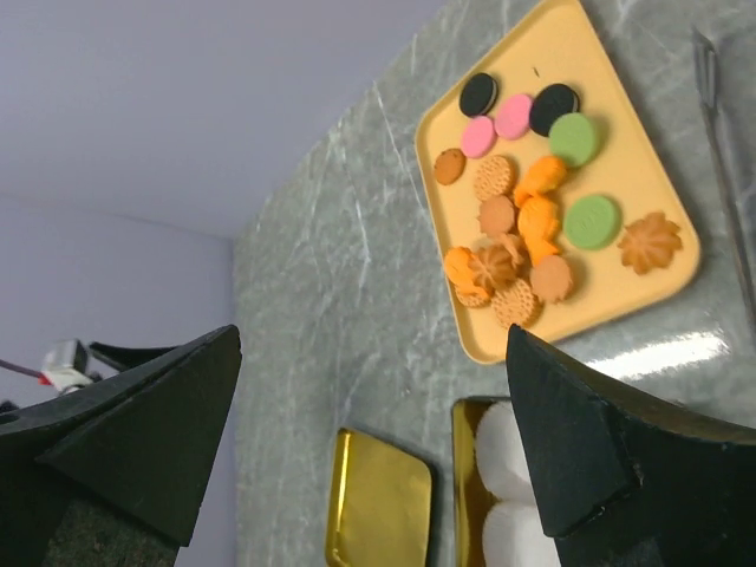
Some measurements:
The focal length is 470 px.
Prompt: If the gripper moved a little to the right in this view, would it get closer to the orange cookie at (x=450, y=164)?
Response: yes

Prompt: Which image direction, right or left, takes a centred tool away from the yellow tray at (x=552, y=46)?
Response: left

